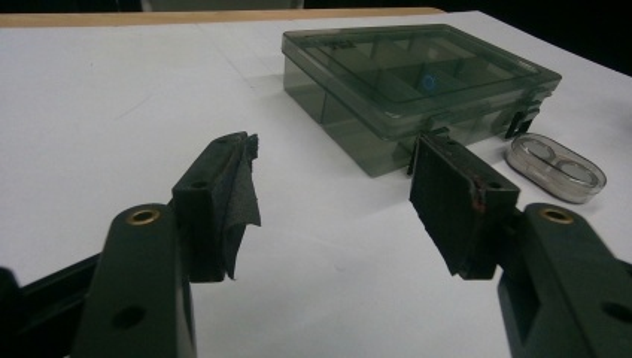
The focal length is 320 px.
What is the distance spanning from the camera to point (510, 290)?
73 mm

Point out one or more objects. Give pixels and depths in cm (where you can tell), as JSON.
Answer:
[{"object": "oval case", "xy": [555, 167], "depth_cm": 22.2}, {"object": "box", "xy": [418, 82]}]

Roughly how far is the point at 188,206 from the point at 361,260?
4.28 inches

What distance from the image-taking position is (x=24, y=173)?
0.171 meters

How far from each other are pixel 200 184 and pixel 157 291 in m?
0.030

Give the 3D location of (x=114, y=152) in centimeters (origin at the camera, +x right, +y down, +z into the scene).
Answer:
(-12.1, -1.6, 19.3)

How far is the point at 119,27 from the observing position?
326 millimetres

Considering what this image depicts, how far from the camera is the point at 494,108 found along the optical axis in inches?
9.18

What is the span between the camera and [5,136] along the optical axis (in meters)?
0.189

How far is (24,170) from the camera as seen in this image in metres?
0.172

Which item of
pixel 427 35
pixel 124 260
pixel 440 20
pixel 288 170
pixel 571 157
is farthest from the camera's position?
pixel 440 20

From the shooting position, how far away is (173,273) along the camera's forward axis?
58 millimetres

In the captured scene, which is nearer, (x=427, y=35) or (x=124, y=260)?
(x=124, y=260)

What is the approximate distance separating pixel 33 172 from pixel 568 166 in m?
0.337

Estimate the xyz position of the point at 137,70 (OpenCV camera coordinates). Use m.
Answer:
(-0.149, -0.090, 0.268)

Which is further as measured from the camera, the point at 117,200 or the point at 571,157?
the point at 571,157

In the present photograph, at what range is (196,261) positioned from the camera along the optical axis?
0.080 meters

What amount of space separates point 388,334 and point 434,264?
0.160 ft
